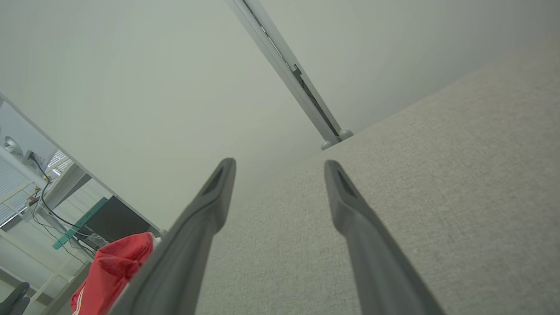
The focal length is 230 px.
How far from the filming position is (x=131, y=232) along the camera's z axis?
2.024 m

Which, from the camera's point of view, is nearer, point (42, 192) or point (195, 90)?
point (195, 90)

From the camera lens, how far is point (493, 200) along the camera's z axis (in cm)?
17.7

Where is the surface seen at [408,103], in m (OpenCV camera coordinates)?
(0.371, -0.156, 0.633)

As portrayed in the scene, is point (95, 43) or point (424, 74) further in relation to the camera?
point (95, 43)

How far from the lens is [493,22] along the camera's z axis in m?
0.493

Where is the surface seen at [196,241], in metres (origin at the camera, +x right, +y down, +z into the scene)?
(-0.025, 0.025, 0.067)

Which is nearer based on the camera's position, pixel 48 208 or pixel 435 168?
pixel 435 168

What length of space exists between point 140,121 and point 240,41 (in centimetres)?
48.0

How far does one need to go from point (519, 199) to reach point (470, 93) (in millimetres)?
196

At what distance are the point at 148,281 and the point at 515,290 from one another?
0.671 ft

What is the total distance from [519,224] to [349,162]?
0.685 feet

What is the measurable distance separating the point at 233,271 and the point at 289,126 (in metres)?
0.494

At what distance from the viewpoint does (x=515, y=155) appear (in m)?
0.192

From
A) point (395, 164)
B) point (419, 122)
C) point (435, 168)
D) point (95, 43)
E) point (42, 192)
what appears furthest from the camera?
point (42, 192)

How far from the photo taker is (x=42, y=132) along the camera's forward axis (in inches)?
35.71

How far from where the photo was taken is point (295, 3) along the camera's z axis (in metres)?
0.544

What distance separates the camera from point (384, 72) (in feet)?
1.968

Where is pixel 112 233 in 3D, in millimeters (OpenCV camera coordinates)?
(-1429, 650, 1885)

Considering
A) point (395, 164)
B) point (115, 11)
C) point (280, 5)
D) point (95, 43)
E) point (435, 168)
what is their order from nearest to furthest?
1. point (435, 168)
2. point (395, 164)
3. point (280, 5)
4. point (115, 11)
5. point (95, 43)

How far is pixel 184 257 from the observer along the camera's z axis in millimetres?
61

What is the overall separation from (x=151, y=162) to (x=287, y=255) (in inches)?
32.58

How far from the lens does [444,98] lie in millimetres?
329
